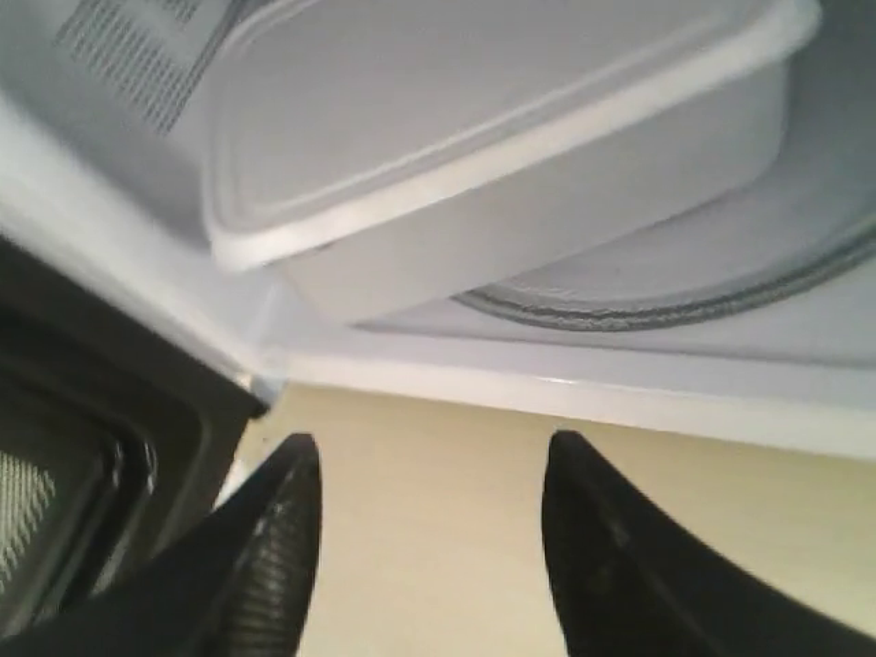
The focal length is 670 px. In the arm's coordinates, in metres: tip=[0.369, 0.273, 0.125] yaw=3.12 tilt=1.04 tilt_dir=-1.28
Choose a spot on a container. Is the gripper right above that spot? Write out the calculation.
Container: pixel (479, 152)
Where the gripper would land: (577, 588)
Error right in the picture ≈ 0.005 m, after correcting for the viewing angle (in raw pixels, the point is left of the landing spot)
Error up in the picture ≈ 0.098 m
Picture right, in the arm's axes = (cos(yaw), sin(yaw)) = (cos(3.12), sin(3.12)) = (-1.000, 0.022)
Picture up, in the arm's axes = (-sin(yaw), cos(yaw)) = (-0.022, -1.000)
Move = error right × picture right + error up × picture up = 0.005 × (-1.000, 0.022) + 0.098 × (-0.022, -1.000) = (-0.007, -0.098) m
New position = tip + move = (0.369, 0.273) + (-0.007, -0.098) = (0.362, 0.175) m
Length of the move = √((-0.007)² + (-0.098)²) = 0.098 m
Lined up (within 0.02 m)? 0.098 ≥ 0.02, so no
